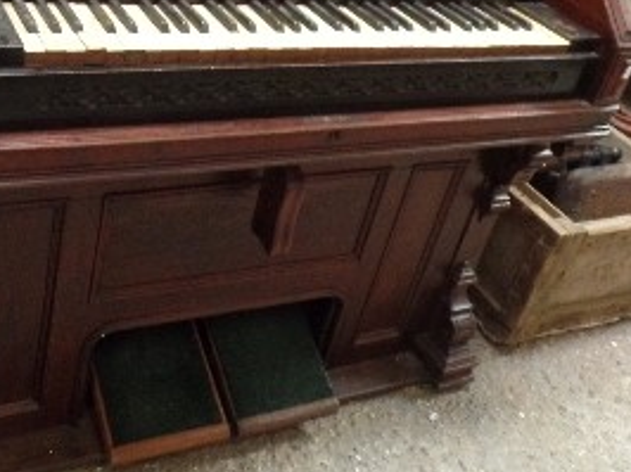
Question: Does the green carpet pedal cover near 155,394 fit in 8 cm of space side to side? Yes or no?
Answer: no

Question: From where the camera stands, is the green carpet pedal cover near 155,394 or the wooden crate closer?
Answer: the green carpet pedal cover

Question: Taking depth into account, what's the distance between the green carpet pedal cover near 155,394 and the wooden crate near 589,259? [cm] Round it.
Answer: 90 cm

